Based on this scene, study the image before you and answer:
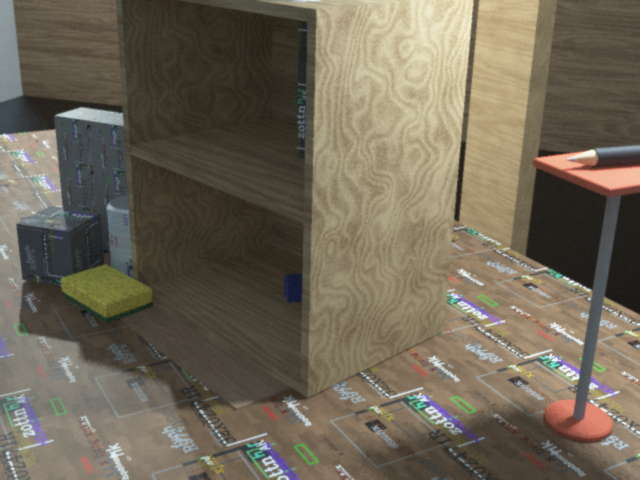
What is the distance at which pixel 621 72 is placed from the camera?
164.33 inches

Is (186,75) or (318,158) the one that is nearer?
(318,158)

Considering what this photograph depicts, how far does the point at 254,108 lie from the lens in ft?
3.924

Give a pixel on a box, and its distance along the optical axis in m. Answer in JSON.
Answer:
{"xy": [59, 244], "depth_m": 1.149}

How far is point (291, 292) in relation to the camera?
111.2cm

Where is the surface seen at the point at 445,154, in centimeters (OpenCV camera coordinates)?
(14.4, -9.8, 97.5)

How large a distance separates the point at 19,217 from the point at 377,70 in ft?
2.658

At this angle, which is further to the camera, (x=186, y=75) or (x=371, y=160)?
(x=186, y=75)

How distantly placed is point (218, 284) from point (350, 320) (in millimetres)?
284

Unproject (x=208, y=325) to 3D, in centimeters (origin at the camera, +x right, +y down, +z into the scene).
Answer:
(-13.8, 10.6, 105.2)

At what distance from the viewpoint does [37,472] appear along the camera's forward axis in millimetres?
800

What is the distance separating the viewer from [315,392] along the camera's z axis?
93.4 cm

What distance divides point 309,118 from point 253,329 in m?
0.329

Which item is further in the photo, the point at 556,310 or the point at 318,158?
the point at 556,310

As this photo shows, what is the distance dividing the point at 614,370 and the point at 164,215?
0.601 m

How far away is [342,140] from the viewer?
84.9 centimetres

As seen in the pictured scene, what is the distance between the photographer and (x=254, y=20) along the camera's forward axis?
3.779ft

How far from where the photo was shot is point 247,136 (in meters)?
1.124
